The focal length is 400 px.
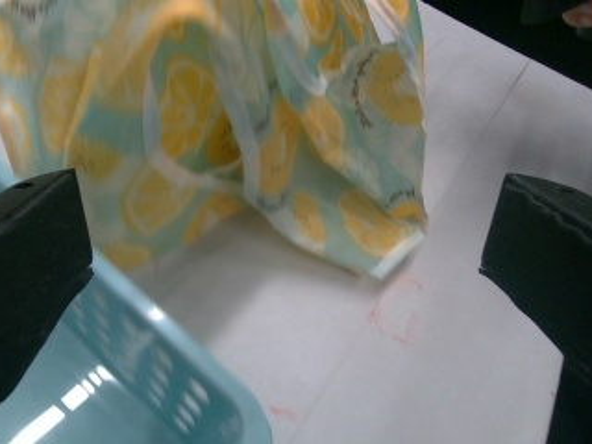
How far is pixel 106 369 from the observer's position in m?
0.172

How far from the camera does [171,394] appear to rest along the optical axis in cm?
13.8

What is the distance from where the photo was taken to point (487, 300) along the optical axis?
0.266m

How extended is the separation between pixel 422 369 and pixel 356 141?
131 mm

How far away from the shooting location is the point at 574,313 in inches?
2.70

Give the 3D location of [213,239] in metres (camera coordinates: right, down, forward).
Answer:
(-0.048, 0.010, 0.230)

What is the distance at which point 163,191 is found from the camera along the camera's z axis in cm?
18.0

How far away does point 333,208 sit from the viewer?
250mm

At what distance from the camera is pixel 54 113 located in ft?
0.461

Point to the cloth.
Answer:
[237, 130]

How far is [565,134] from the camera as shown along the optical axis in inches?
16.53

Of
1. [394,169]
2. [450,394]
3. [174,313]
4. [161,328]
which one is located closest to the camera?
[161,328]

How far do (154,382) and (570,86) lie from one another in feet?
1.773

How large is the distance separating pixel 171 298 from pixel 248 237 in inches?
2.34

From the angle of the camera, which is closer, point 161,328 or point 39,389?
point 161,328

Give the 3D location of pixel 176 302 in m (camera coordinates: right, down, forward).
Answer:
(-0.062, 0.042, 0.203)

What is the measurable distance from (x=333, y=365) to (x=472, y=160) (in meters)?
0.226

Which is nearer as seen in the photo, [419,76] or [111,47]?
[111,47]
